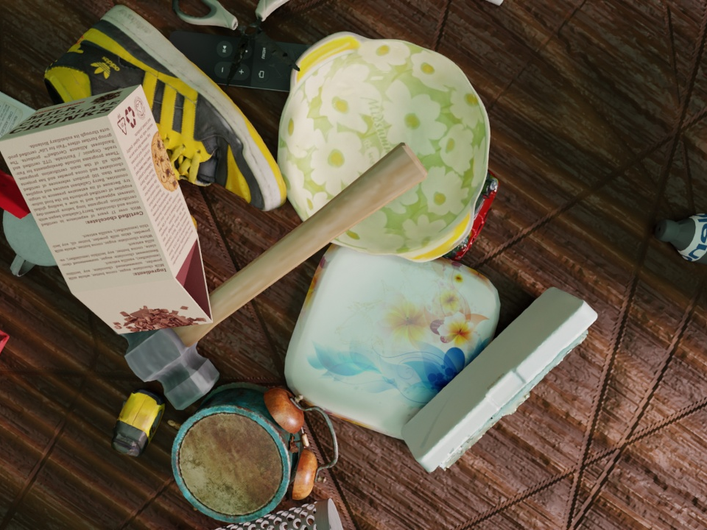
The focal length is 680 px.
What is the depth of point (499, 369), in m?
0.580
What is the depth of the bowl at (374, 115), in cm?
62.4
